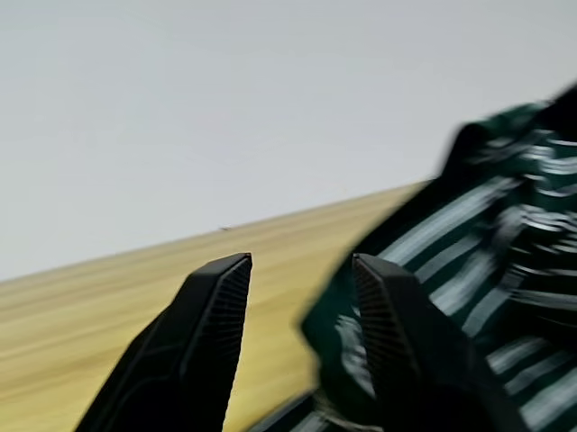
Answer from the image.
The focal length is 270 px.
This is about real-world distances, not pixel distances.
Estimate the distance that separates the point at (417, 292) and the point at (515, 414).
About 2.8 centimeters.
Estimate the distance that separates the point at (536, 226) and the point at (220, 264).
About 17.6 centimeters.
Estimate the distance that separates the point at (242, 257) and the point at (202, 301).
About 2.6 centimeters.
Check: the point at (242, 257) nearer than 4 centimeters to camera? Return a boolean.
False
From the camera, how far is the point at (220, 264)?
That's 8.1 centimeters.
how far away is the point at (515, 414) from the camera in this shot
Its depth is about 4.7 centimeters.
